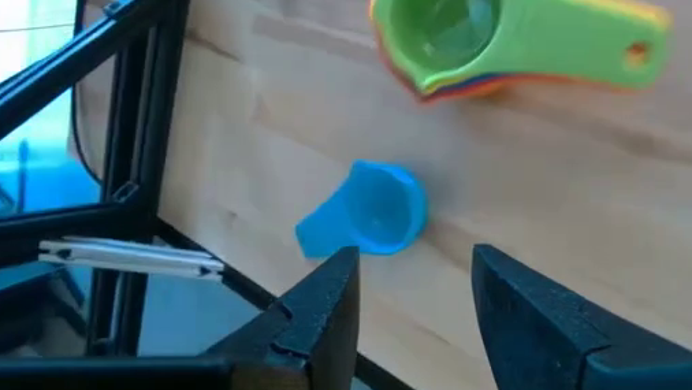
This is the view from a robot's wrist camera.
spatial distance the point at x=0, y=107 to the blue cup @ x=367, y=214: 27.9 cm.
the point at x=639, y=211 observed depth: 23.6 cm.
the blue cup @ x=367, y=214 z-depth: 31.1 cm.
extra depth of the point at x=12, y=51 over the point at x=509, y=360: 197.8 cm.
